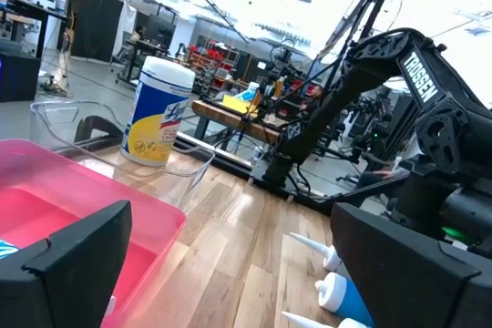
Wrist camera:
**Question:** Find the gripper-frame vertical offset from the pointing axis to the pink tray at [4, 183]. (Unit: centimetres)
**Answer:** down: 10.0 cm

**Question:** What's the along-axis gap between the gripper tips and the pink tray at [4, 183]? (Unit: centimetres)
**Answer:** approx. 26.2 cm

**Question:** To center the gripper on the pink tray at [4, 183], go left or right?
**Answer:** left

